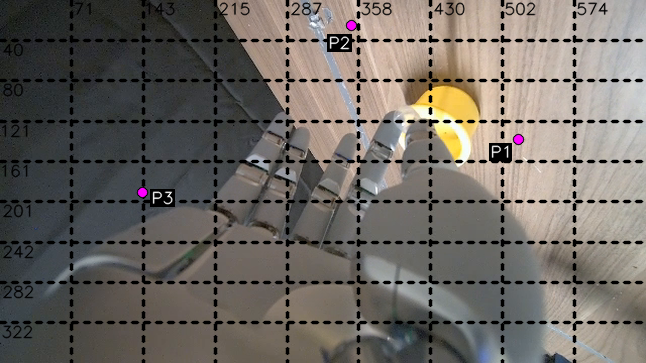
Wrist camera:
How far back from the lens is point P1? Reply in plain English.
The camera is 9.1 inches from point P1.
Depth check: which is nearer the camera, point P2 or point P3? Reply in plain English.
Point P2, I think.
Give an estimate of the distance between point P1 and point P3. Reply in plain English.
~24.5 inches
